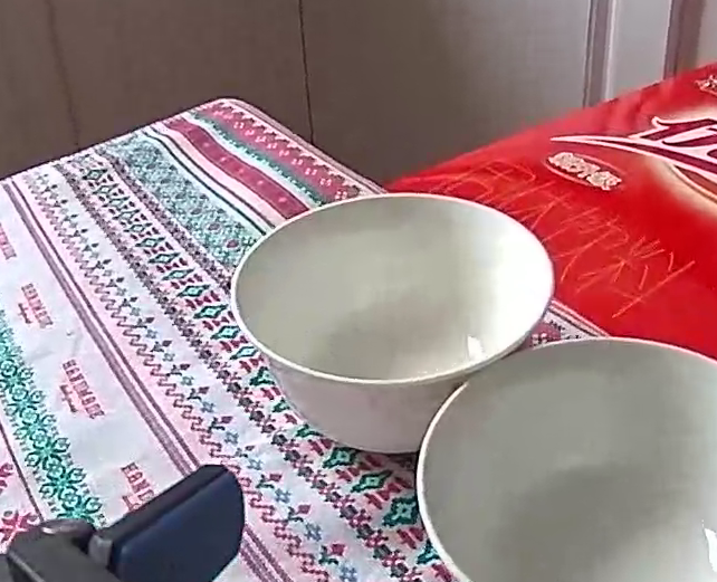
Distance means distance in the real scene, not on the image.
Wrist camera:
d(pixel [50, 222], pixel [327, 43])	83 centimeters
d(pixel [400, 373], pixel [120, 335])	13 centimeters
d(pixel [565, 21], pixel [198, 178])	50 centimeters
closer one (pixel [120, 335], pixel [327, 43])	pixel [120, 335]
